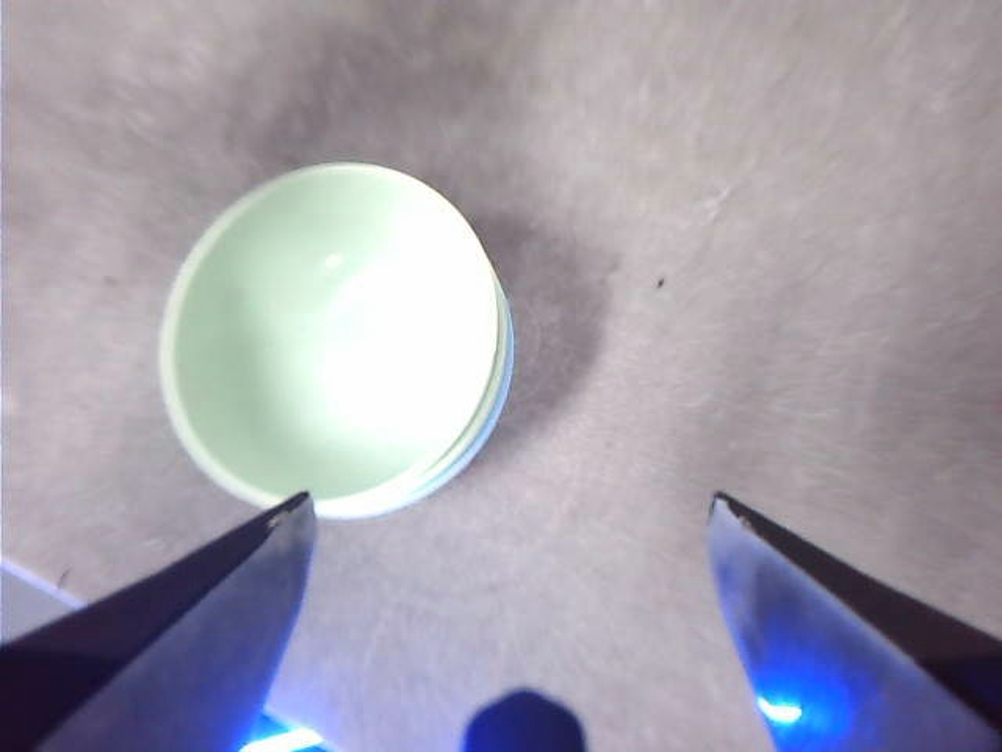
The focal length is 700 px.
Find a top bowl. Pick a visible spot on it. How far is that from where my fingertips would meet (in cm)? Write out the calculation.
Where the fingertips would meet: at (512, 510), depth ≈ 13.4 cm
Top bowl: at (327, 337), depth ≈ 34.9 cm
Ahead = object depth − fingertip depth = 34.9 − 13.4 = 21.5 cm
Right of the fingertips ≈ -9.2 cm
Down from the fingertips ≈ -4.4 cm
Distance = √(ahead² + right² + down²) = √(21.5² + (-9.2)² + (-4.4)²) = 23.8 cm
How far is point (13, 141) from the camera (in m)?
0.433
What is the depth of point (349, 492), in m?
0.290
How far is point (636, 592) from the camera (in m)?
0.310
